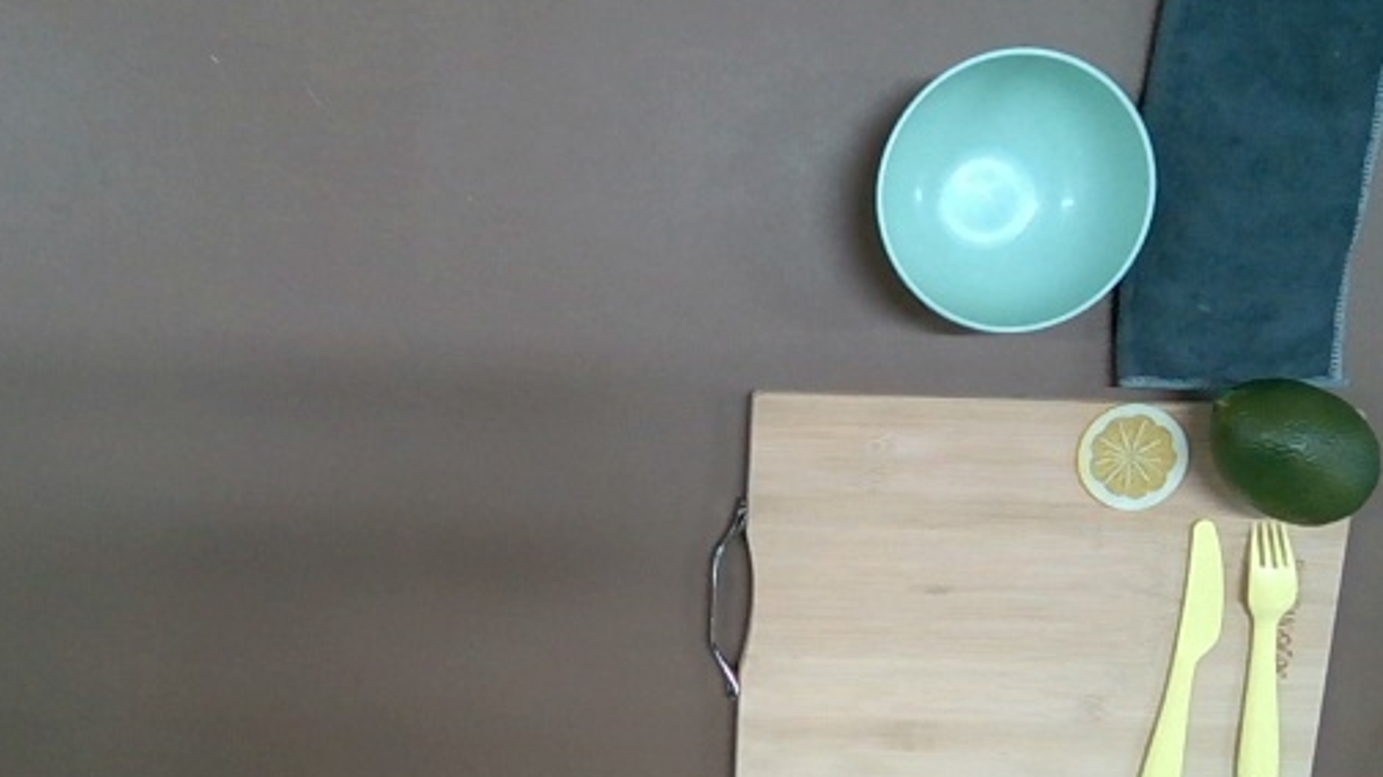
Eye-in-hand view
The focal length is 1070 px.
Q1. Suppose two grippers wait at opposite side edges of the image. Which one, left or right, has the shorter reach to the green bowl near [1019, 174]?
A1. Right

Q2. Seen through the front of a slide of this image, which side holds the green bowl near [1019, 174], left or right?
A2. Right

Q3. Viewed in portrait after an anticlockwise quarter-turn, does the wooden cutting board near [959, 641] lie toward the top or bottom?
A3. Top

